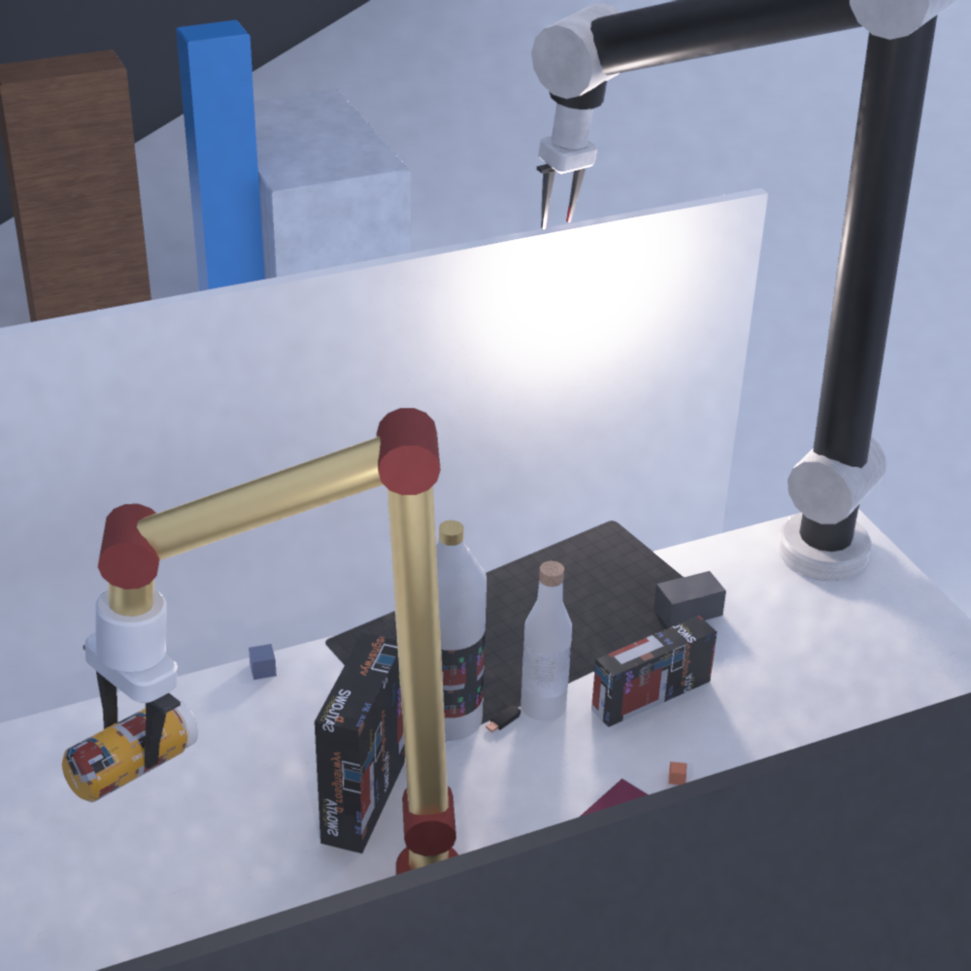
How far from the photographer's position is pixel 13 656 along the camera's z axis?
2.523 metres

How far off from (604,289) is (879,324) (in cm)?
52.6

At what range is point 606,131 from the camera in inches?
209.59

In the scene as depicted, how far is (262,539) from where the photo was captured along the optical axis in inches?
102.06

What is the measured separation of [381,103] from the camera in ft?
17.916

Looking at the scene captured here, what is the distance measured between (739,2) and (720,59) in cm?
388.9

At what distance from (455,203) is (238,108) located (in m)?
1.078

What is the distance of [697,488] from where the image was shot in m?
2.927

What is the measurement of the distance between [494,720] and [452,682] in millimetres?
112

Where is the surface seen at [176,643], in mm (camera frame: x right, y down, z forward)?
(-491, 251, 2638)

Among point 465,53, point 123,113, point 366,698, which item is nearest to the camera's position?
point 366,698

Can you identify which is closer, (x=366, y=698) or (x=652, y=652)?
(x=366, y=698)

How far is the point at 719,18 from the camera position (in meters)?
2.103

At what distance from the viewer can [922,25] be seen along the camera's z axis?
1963 millimetres

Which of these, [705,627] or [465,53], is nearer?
[705,627]

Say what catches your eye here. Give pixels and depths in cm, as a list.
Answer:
- box (652, 670): 214.4 cm

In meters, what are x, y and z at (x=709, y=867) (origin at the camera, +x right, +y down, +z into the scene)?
(0.232, 0.397, 1.725)

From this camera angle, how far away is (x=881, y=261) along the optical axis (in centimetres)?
213.8
